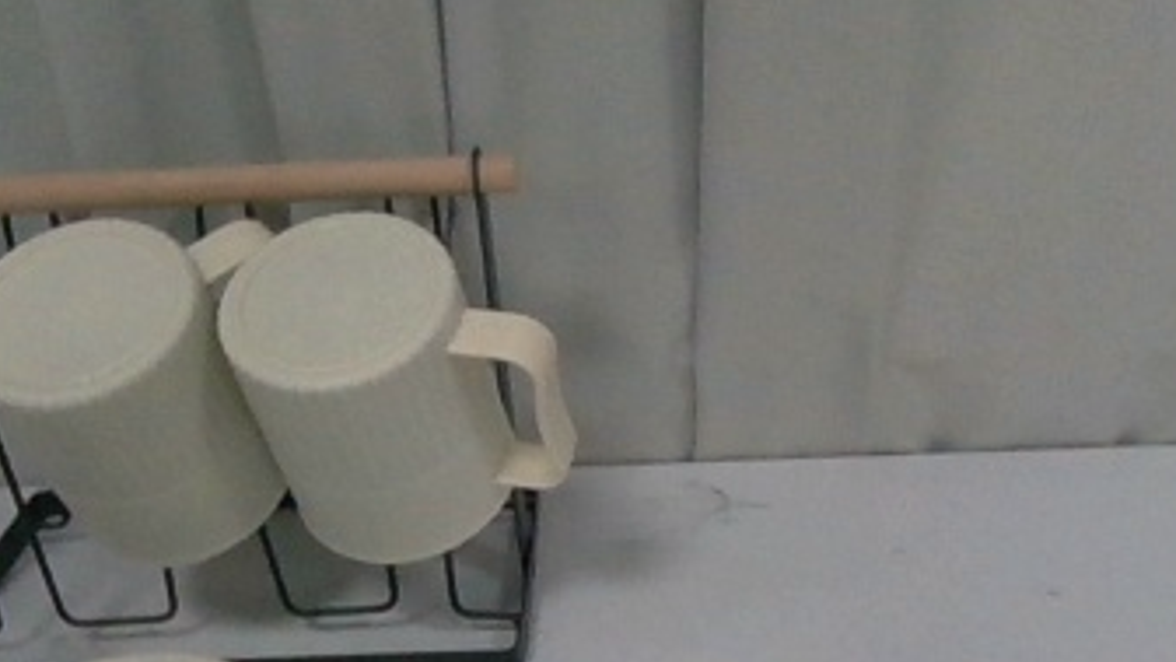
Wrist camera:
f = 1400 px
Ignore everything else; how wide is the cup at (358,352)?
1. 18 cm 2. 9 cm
2.
